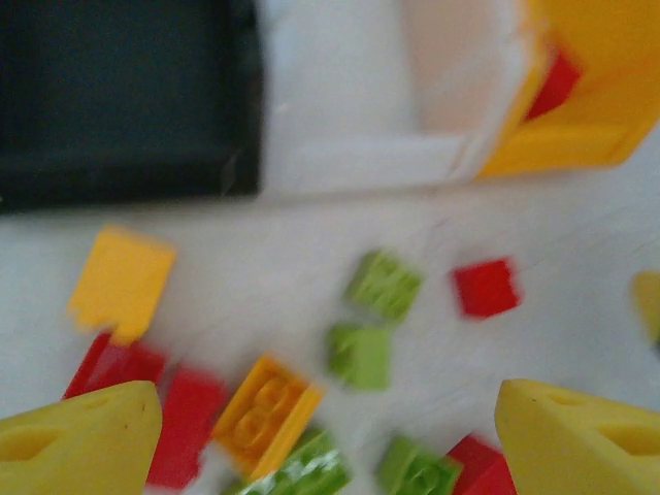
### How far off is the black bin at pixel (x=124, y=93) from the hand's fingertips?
18.6 cm in a straight line.

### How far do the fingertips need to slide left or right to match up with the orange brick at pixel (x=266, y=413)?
2.8 cm to the left, roughly.

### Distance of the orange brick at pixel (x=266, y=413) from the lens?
I'd estimate 18.9 cm.

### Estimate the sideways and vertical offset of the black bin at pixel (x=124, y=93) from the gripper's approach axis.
Aligning the claw with the black bin at pixel (x=124, y=93) in the gripper's frame takes 10.1 cm to the left and 5.4 cm up.

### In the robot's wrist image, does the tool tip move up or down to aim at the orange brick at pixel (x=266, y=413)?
Head down to aim at the orange brick at pixel (x=266, y=413).

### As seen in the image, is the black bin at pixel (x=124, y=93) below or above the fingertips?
In the image, the black bin at pixel (x=124, y=93) is above the fingertips.

